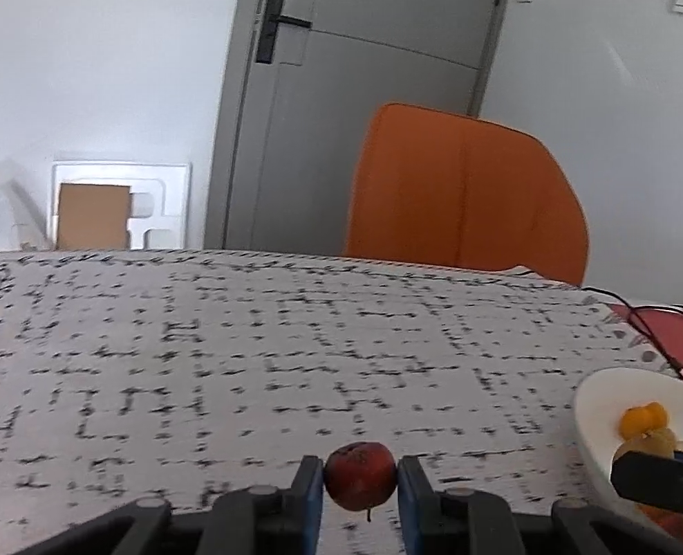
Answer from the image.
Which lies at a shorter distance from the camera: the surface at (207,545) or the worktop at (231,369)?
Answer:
the surface at (207,545)
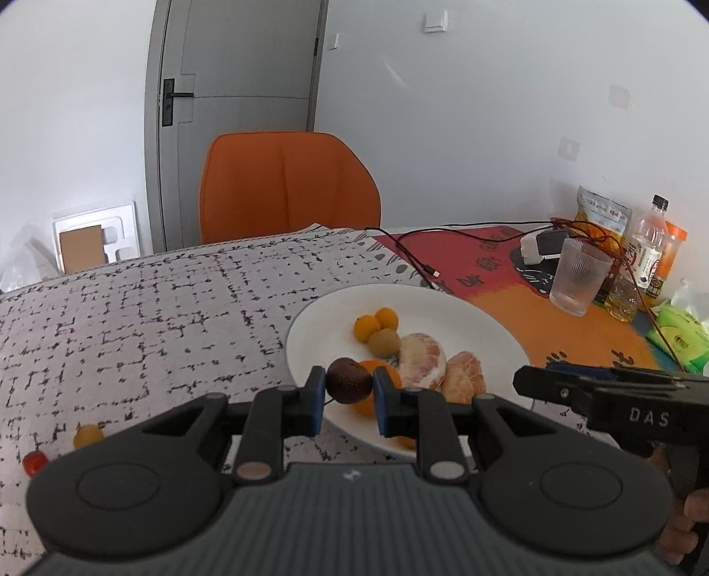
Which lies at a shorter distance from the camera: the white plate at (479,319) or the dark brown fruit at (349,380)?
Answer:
the dark brown fruit
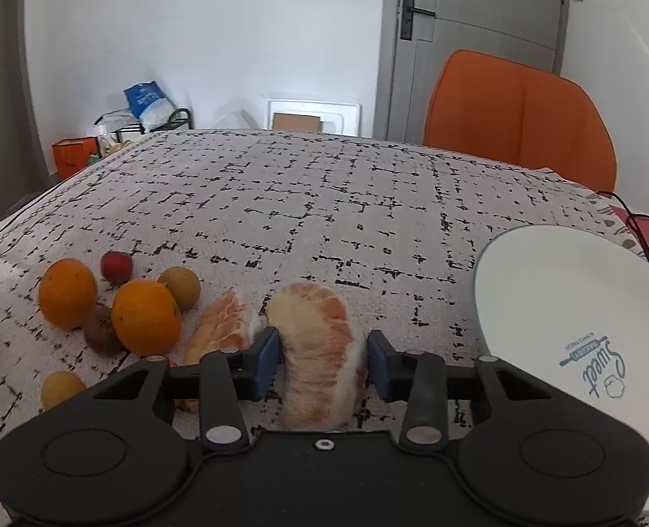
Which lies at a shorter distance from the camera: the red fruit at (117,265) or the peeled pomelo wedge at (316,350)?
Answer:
the peeled pomelo wedge
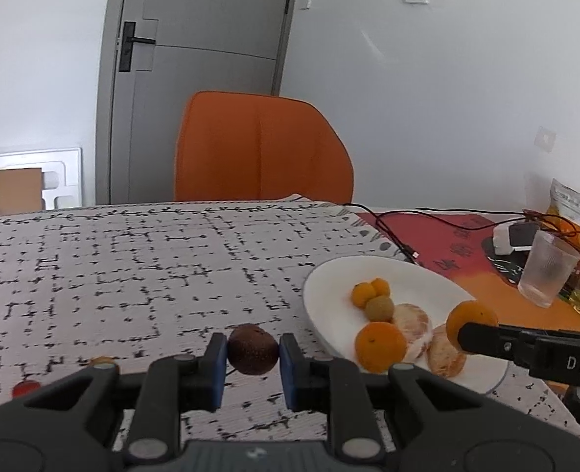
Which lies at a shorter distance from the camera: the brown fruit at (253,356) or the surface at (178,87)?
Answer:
the brown fruit at (253,356)
